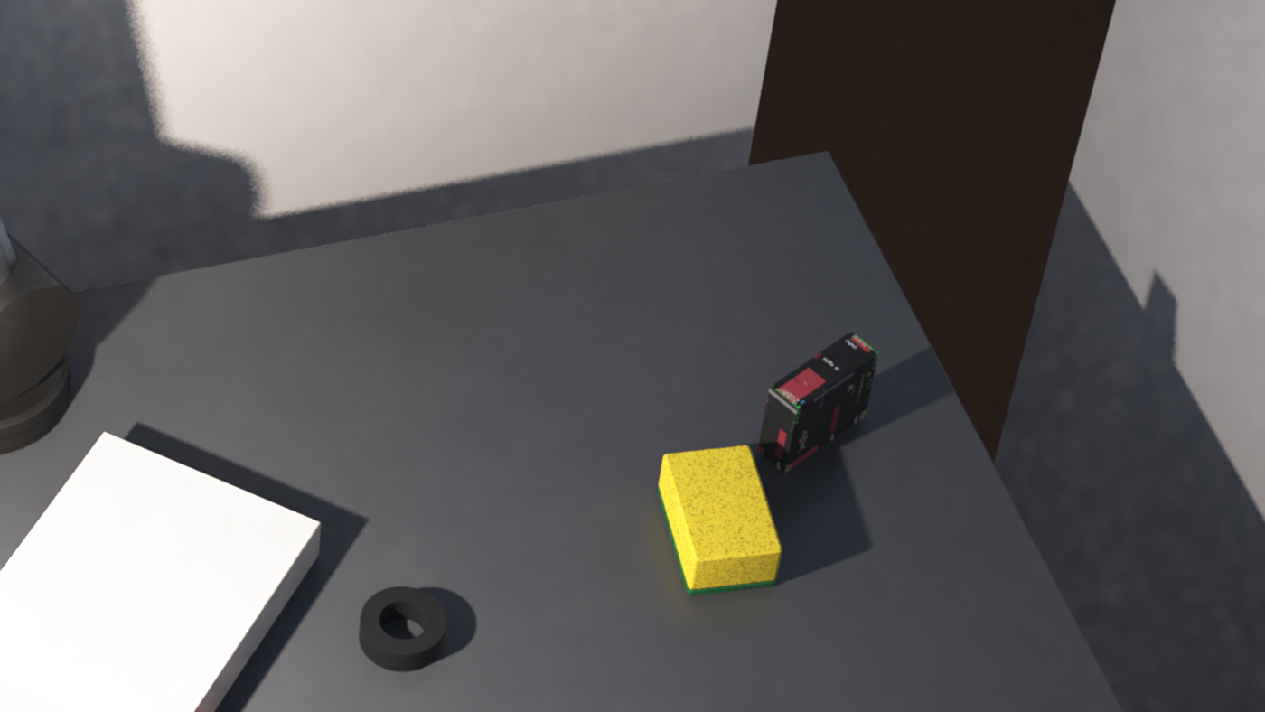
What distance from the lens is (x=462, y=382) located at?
2.75 metres

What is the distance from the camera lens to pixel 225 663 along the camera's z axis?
8.281 feet

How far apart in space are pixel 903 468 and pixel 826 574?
4.52 inches

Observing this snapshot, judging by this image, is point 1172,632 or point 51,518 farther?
point 1172,632

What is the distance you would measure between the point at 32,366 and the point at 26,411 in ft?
0.11

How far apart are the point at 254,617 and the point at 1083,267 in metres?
0.85

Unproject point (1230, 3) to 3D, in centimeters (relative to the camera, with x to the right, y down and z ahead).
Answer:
(42.4, -25.0, 277.1)

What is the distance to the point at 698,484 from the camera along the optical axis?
2659 millimetres

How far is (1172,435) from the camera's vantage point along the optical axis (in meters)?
3.00

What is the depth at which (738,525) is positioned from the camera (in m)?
2.64

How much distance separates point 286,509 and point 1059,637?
1.740 ft

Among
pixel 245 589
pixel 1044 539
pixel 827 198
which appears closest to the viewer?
pixel 245 589

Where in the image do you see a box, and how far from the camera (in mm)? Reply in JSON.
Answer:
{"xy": [817, 401], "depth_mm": 2690}

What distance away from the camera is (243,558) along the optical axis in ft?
8.47

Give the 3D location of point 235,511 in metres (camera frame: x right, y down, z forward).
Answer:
(-0.265, 0.104, 2.608)

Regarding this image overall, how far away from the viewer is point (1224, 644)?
2.98m

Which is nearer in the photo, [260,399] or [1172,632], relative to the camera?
[260,399]

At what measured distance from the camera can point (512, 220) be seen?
9.389ft
